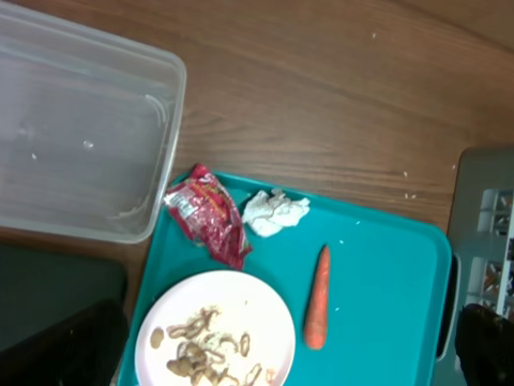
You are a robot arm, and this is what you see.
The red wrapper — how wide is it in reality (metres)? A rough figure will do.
0.07 meters, roughly.

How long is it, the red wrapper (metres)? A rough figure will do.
I make the red wrapper about 0.12 meters.

